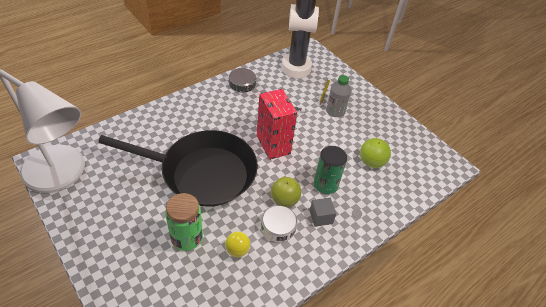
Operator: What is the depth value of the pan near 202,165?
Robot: Around 115.7 cm.
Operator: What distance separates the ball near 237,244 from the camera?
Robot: Around 96.0 cm.
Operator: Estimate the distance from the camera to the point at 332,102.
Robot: Around 128.3 cm.
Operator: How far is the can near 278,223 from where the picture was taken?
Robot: Around 102.3 cm.
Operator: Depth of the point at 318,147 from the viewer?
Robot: Around 123.5 cm.
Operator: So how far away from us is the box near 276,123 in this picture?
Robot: Around 108.8 cm.
